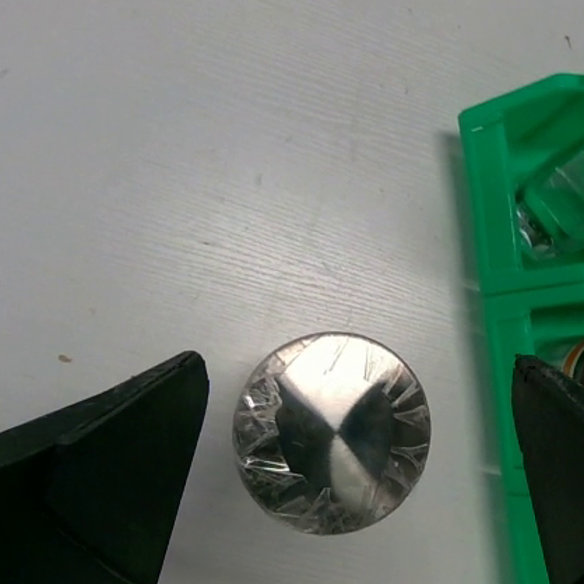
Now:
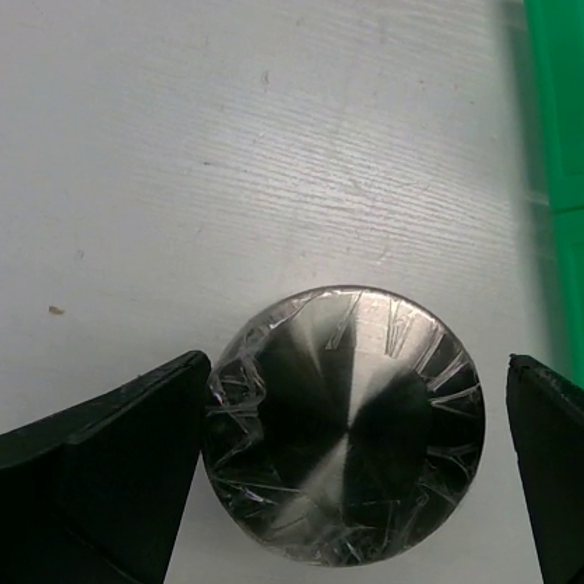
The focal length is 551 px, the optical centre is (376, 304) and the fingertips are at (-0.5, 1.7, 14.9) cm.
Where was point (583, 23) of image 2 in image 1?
[503, 157]
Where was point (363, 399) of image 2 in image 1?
[347, 410]
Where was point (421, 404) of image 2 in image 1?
[387, 416]
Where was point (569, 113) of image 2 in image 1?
[494, 222]
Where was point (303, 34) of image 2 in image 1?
[291, 148]
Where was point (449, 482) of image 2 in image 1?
[405, 473]
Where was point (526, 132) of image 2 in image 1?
[462, 233]
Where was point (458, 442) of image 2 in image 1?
[412, 444]
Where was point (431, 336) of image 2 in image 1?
[395, 369]
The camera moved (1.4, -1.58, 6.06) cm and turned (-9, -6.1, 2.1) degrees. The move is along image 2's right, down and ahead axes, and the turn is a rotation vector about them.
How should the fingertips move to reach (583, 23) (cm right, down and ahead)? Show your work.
Same point in image 1: (503, 157)
Lens distortion: small, but the point shifts too little to triangulate reliably
Depth by eye ≈ 24.9 cm
Right of the camera ≈ 9.5 cm
Down from the camera ≈ -12.9 cm
Offset = (right, down, depth) - fingertips = (9.5, -12.9, 24.9) - (-0.5, 1.7, 14.9) = (10.0, -14.6, 10.0) cm
Is that point where the fingertips would close? no
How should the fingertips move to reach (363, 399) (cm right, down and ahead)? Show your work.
Same point in image 1: (347, 410)
Lens distortion: small
Without the rotation = (347, 410) rotated by (9, 6.1, -2.1) degrees = (408, 322)
Parallax in y = 322 - 399 = -77 px
Pixels from centre = 322 - 304 = 18 px
Depth = (focal length × move down - pixels from centre × move ahead) / parallax = (551 × (-1.58) - 18 × 6.06) / (-77) = (-870.58 - 109.08) / (-77) = -979.66 / (-77) = 12.7 cm
Right of the camera = (x - centre x) × depth / focal length = (363 - 376) × 12.7 / 551 = -0.3 cm
Down from the camera = (y - centre y) × depth / focal length = (399 - 304) × 12.7 / 551 = 2.2 cm
Offset = (right, down, depth) - fingertips = (-0.3, 2.2, 12.7) - (-0.5, 1.7, 14.9) = (0.2, 0.5, -2.2) cm
Is that point where the fingertips would close? maybe
